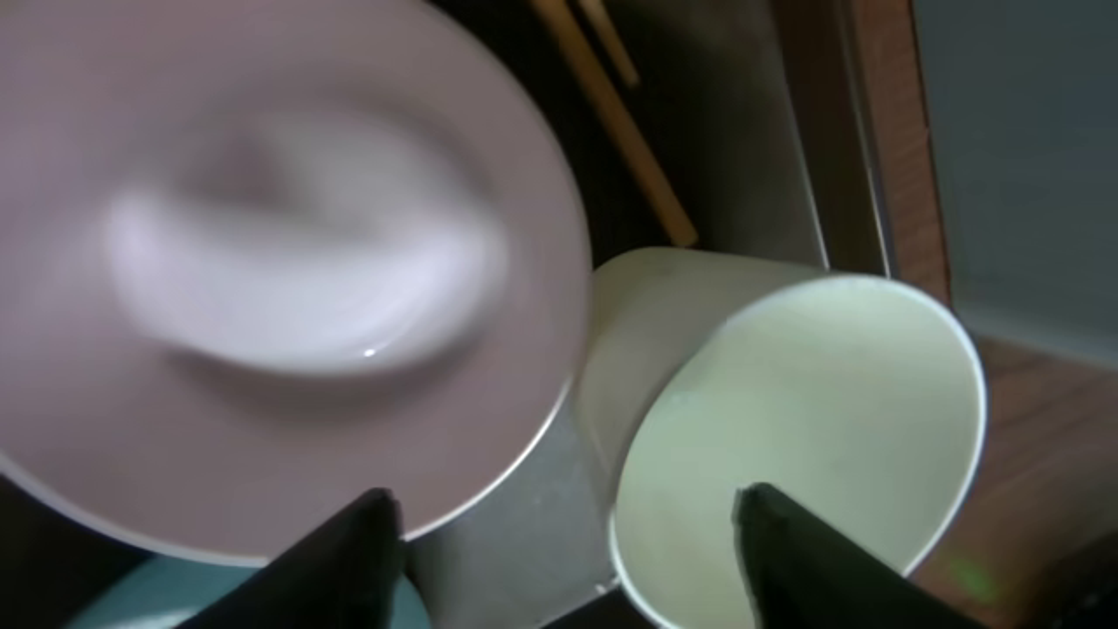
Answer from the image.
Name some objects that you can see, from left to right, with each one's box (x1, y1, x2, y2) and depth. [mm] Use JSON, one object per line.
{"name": "pink bowl", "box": [0, 0, 589, 564], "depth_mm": 117}
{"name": "wooden chopstick", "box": [533, 0, 697, 246], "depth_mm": 145}

